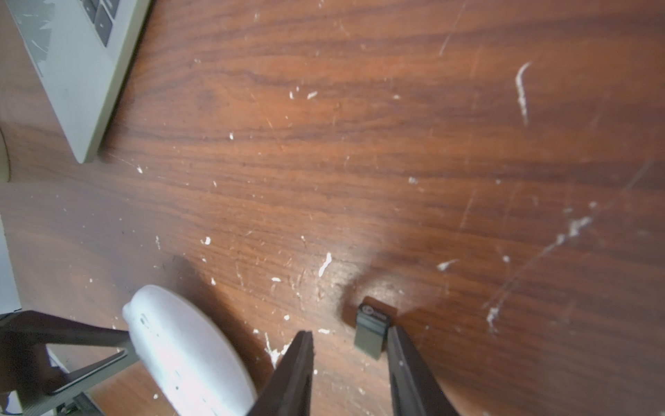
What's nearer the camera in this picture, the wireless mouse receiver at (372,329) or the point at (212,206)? The wireless mouse receiver at (372,329).
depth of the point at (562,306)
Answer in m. 0.070 metres.
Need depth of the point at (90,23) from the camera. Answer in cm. 15.4 centimetres.
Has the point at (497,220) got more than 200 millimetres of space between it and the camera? No.
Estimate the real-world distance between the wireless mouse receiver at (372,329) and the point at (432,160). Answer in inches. 2.6 inches.
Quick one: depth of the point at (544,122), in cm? 6.5 centimetres.
